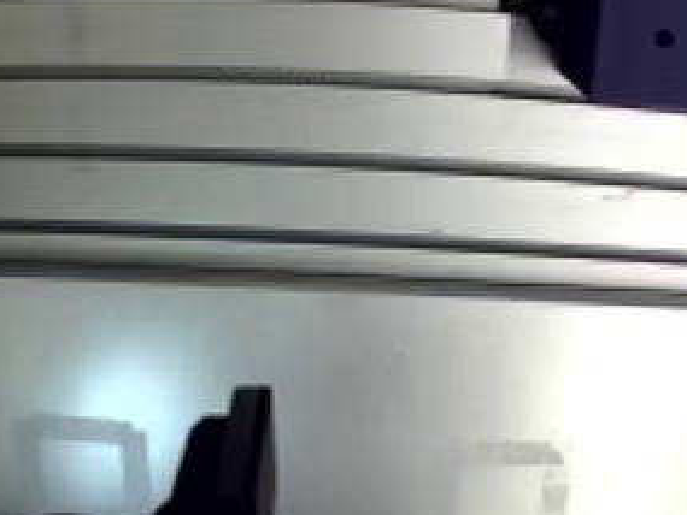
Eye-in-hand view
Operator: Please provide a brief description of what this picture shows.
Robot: The picture shows pale horizontal slats above a smooth, shiny pale surface, with a dark object at the bottom edge and part of a purple object in the upper right corner.
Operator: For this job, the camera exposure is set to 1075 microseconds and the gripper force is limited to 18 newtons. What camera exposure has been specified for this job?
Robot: The specified camera exposure is 1075 microseconds.
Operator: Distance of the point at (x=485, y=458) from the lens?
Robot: 62.3 centimeters
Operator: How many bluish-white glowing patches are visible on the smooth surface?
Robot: One.
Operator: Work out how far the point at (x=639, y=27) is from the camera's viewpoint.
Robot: 45.3 centimeters
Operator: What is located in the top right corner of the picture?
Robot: A purple object with a dark round spot.
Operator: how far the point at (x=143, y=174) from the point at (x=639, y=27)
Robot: 30.1 centimeters
